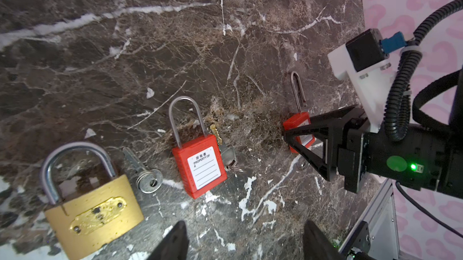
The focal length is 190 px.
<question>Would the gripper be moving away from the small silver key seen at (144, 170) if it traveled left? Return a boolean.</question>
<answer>False</answer>
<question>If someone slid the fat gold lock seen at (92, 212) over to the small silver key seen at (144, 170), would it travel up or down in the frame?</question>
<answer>up</answer>
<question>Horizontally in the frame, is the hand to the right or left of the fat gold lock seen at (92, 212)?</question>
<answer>right</answer>
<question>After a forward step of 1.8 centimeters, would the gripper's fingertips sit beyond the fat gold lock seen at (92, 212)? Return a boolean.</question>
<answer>False</answer>
